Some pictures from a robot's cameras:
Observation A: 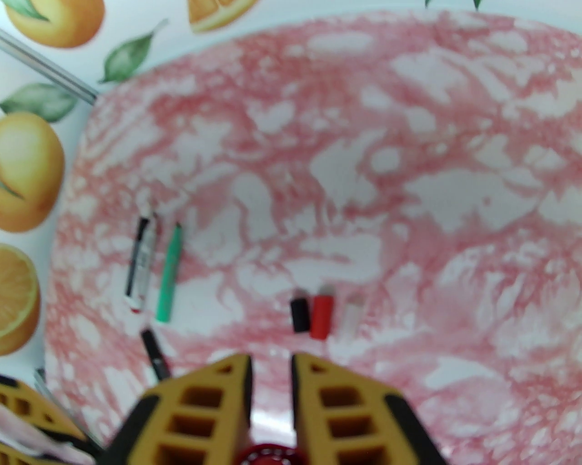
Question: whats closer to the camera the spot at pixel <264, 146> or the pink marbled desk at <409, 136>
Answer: Weighing the spot at pixel <264, 146> against the pink marbled desk at <409, 136> for camera distance, the nearer is the pink marbled desk at <409, 136>.

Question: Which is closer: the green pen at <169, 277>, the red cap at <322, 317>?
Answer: Between the green pen at <169, 277> and the red cap at <322, 317>, the one more in the foreground is the red cap.

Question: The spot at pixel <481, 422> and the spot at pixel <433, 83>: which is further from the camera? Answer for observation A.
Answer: Given the spot at pixel <481, 422> and the spot at pixel <433, 83>, the farther one from the lens is the spot at pixel <433, 83>.

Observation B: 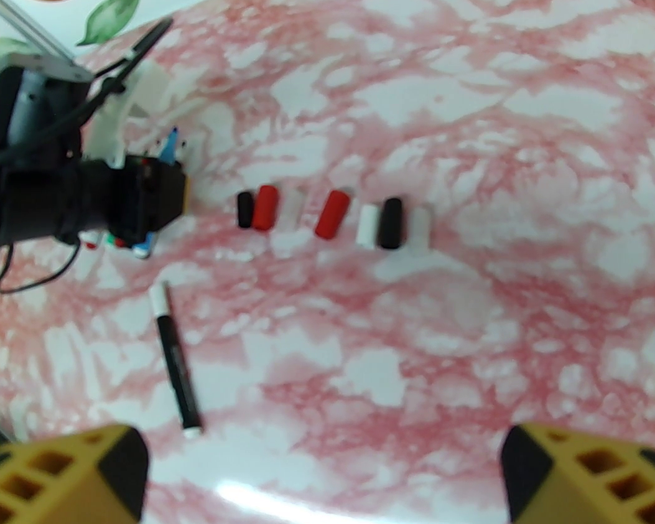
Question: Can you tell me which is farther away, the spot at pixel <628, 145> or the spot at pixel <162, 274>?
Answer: Of the spot at pixel <628, 145> and the spot at pixel <162, 274>, the one farther from the camera is the spot at pixel <162, 274>.

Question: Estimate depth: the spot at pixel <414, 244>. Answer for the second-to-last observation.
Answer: Measured from the camera, the spot at pixel <414, 244> is 9.2 inches away.

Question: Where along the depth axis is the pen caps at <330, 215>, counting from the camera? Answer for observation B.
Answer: Relative to the camera, the pen caps at <330, 215> sit at a depth of 12.6 inches.

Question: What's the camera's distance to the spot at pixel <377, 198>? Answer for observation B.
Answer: The scene depth at the spot at pixel <377, 198> is 12.8 inches.

